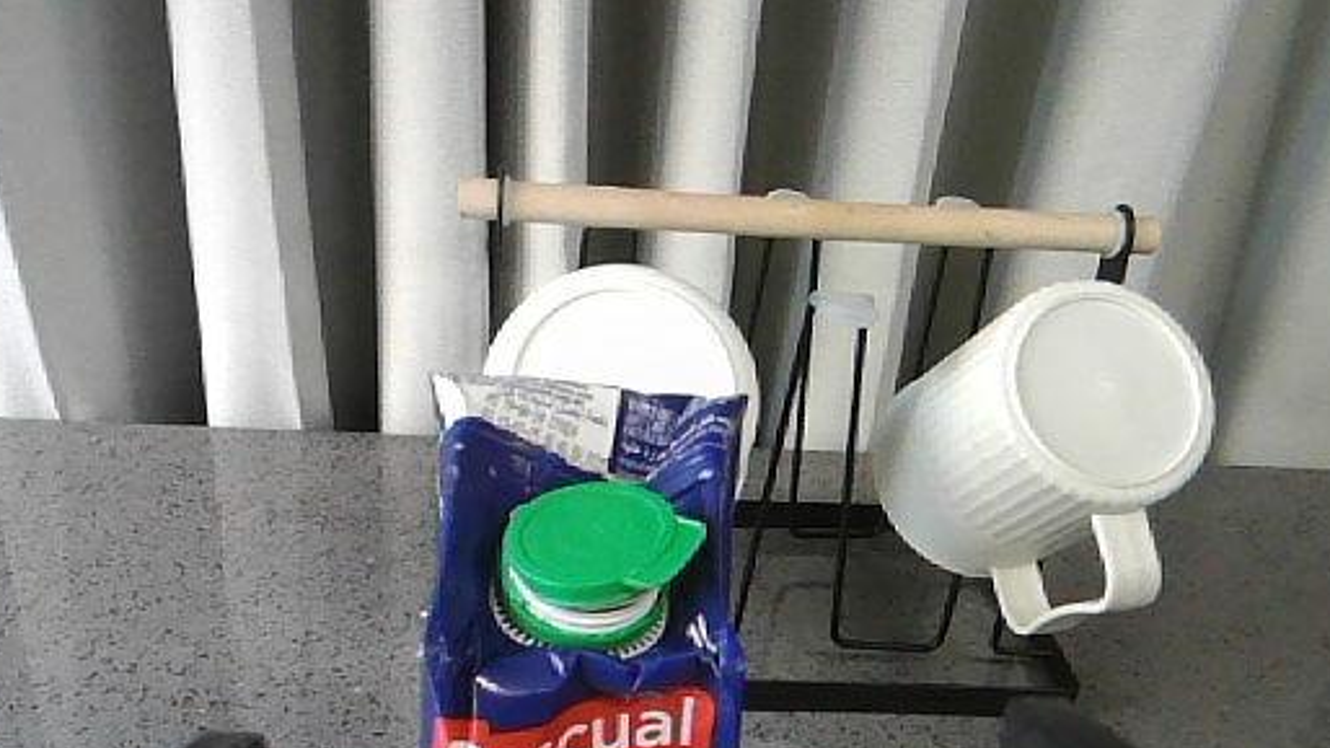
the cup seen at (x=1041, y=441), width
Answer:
11 centimetres wide.
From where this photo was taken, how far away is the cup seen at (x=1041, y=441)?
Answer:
39 centimetres from the camera.
